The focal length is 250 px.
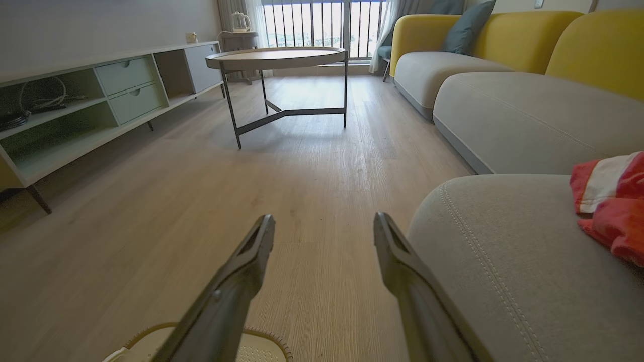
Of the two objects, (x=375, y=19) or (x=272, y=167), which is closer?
(x=272, y=167)

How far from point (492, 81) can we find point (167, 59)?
6.819ft

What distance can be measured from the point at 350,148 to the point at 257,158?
1.674 feet

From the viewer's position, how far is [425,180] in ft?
3.559

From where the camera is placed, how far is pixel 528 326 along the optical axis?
221 millimetres

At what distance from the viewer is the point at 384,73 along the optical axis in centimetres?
317.4

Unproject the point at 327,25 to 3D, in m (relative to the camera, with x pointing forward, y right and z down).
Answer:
(3.238, 0.072, -2.013)

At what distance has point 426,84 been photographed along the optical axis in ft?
5.290

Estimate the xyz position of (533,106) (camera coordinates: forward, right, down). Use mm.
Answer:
(778, 672, -232)

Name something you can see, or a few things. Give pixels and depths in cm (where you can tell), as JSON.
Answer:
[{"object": "clothing", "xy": [611, 200]}, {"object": "round table", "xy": [276, 55]}, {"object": "low cabinet", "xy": [100, 85], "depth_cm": 119.0}]

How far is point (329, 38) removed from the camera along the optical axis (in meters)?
3.327

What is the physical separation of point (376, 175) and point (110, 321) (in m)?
1.019

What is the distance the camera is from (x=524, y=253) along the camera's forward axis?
0.903 feet

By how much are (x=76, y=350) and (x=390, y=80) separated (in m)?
3.109

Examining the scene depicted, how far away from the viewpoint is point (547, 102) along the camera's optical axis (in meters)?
0.773

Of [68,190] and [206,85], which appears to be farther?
[206,85]

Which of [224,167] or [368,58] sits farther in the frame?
[368,58]

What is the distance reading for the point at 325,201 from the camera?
3.224ft
